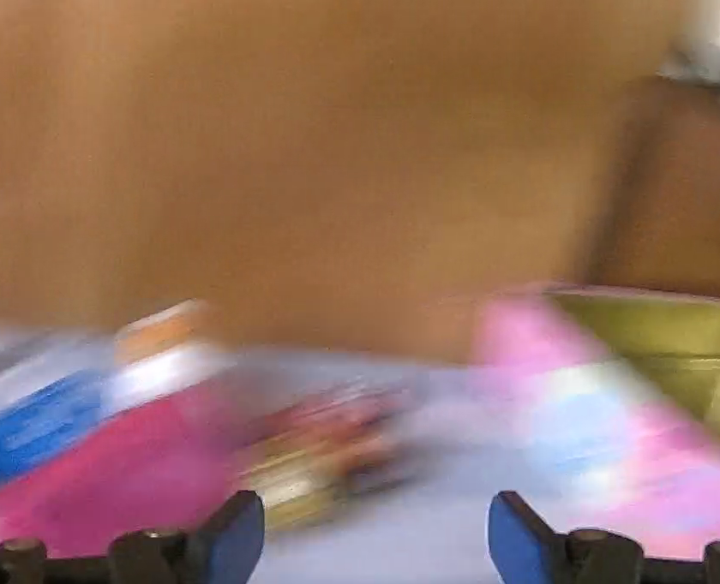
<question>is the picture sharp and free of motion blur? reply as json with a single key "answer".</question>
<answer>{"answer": "no"}</answer>
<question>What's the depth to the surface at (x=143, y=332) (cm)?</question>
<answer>35.0 centimeters.</answer>
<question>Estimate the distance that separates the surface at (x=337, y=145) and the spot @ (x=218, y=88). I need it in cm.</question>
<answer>8.9 centimeters.</answer>
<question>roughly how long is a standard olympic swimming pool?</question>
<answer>an olympic swimming pool is 50 metres long.</answer>
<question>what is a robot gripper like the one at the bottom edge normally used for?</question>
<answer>it's used for grabbing, holding and moving things.</answer>
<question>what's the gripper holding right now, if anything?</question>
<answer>it doesn't seem to be holding anything, as the gap between its fingers looks empty.</answer>
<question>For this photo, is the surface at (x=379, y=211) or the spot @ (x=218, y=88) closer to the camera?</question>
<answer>The spot @ (x=218, y=88).</answer>
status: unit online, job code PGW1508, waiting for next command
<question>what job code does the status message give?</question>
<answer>the job code is PGW1508.</answer>
